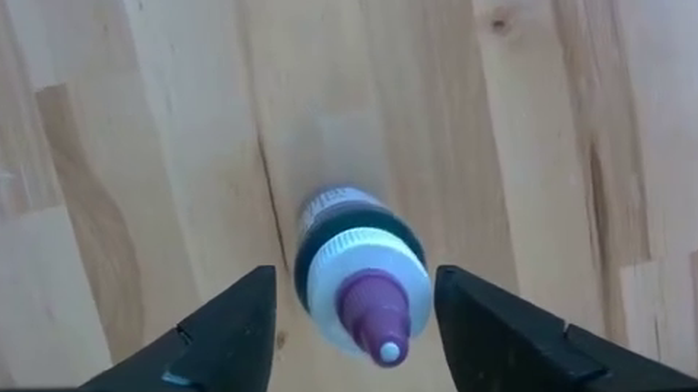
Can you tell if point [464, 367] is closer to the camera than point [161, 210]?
yes
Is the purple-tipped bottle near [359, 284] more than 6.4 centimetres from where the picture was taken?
yes
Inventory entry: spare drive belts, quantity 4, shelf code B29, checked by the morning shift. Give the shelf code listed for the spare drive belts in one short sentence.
The shelf code for the spare drive belts is B29.
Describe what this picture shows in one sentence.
A small dark bottle with a white cap and a purple tip stands on a light wooden surface, between two black gripper fingers.
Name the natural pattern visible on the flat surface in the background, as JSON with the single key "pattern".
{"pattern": "wood grain"}
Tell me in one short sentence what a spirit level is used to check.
A spirit level is used to check whether a surface is perfectly horizontal or vertical.
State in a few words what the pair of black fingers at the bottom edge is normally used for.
Gripping and holding objects
